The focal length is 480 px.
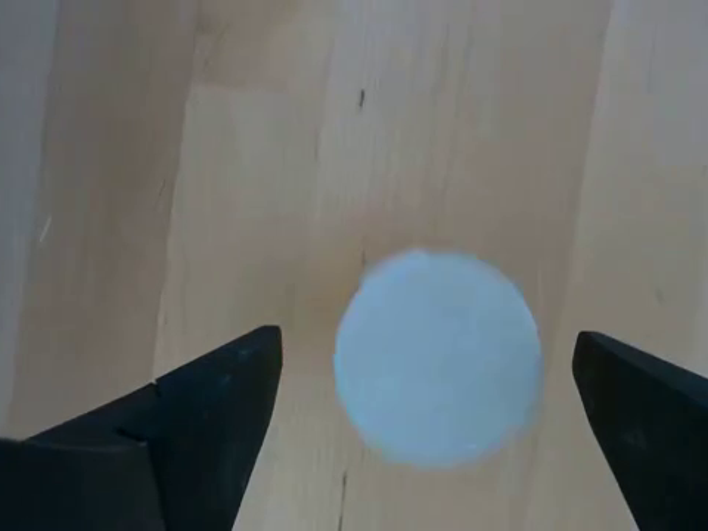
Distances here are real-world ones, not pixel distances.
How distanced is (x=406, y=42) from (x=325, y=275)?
85mm

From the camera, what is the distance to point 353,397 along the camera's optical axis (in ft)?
0.342

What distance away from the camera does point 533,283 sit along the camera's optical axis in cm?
16.3

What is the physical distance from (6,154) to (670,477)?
21.2cm

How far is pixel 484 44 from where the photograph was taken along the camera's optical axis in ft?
0.527

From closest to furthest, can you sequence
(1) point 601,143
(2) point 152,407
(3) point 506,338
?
1. (2) point 152,407
2. (3) point 506,338
3. (1) point 601,143

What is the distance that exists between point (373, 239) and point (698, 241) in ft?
0.372

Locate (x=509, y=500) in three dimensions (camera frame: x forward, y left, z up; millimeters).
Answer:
(166, -56, -85)

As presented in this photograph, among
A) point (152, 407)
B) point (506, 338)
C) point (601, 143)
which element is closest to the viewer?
point (152, 407)

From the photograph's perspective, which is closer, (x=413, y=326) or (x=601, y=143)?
(x=413, y=326)

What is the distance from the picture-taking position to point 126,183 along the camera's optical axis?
171mm

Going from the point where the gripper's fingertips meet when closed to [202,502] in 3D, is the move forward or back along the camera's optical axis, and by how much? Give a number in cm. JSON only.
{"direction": "back", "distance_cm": 3.7}

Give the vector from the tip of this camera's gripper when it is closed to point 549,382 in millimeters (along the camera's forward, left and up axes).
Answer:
(55, -52, -21)

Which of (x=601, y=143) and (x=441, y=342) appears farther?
(x=601, y=143)

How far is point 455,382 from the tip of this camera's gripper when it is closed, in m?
0.009

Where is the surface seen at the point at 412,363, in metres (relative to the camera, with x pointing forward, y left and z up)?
(0.104, -0.013, -0.022)

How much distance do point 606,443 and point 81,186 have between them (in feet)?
0.583

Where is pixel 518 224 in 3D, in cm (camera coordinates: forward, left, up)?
(16.2, -5.7, 1.4)

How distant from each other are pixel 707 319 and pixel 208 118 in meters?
0.188

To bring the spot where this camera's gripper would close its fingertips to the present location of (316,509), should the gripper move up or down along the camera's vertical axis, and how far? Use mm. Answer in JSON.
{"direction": "down", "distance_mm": 68}

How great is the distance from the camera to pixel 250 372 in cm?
8.6

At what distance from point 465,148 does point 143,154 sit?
11.1cm

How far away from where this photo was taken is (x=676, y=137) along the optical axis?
0.515 feet

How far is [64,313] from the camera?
0.175m

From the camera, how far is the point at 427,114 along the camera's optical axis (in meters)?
0.163

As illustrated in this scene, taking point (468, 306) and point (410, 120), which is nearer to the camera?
point (468, 306)

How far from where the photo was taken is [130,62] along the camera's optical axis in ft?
0.556
